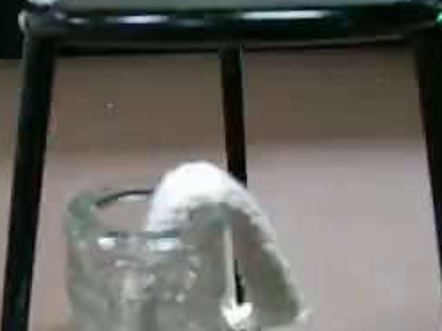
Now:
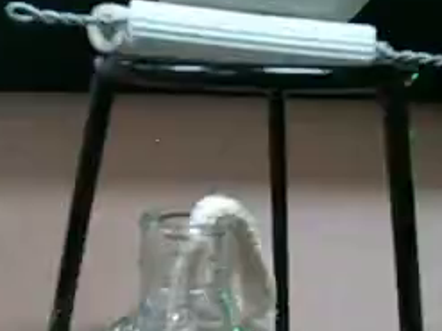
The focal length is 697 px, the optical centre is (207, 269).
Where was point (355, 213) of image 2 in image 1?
[322, 174]
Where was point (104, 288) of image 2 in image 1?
[54, 282]
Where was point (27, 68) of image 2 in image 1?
out of view
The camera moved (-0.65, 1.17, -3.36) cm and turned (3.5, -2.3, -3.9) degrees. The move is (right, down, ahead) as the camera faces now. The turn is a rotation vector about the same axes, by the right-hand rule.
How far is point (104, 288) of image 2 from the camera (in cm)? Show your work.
Same point in image 1: (54, 282)
Lens distortion: small
With the camera's turn undone = (54, 282) rotated by (-3.5, 2.3, 3.9) degrees = (81, 315)
Shift in y = 315 − 288 = 27 px
Pixels from centre = 315 − 269 = 46 px
Depth = (focal length × move down − pixels from centre × move ahead) ÷ shift = (697 × 1.17 − 46 × (-3.36)) ÷ 27 = (815.49 − (-154.56)) ÷ 27 = 970.05 ÷ 27 = 35.9 cm
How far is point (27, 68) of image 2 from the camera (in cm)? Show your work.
Same point in image 1: out of view, so can't triangulate
Estimated depth ≈ 130.4 cm
